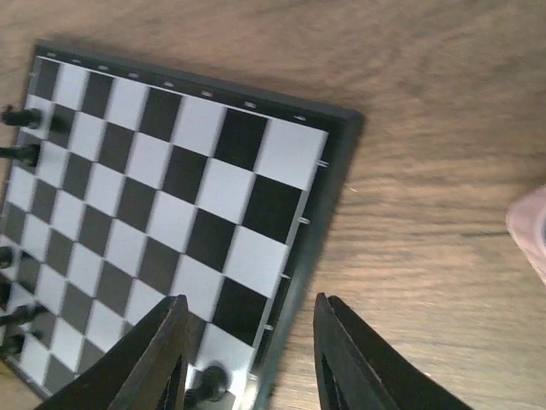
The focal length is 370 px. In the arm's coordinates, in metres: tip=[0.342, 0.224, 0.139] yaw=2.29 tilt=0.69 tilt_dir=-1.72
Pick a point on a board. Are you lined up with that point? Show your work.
Board: at (177, 182)
Where the gripper would land, going straight down: (357, 261)
Error right in the image ≈ -0.107 m
Error up in the image ≈ 0.046 m
Image right, in the arm's axes = (cos(yaw), sin(yaw)) = (cos(2.29), sin(2.29)) = (-0.659, 0.752)
Image up, in the arm's axes = (-sin(yaw), cos(yaw)) = (-0.752, -0.659)
Move = error right × image right + error up × image up = -0.107 × (-0.659, 0.752) + 0.046 × (-0.752, -0.659) = (0.036, -0.111) m
Goal = tip + move = (0.342, 0.224) + (0.036, -0.111) = (0.378, 0.113) m
Length of the move = √(0.036² + (-0.111)²) = 0.117 m
Lined up (within 0.02 m)? 0.117 ≥ 0.02, so no
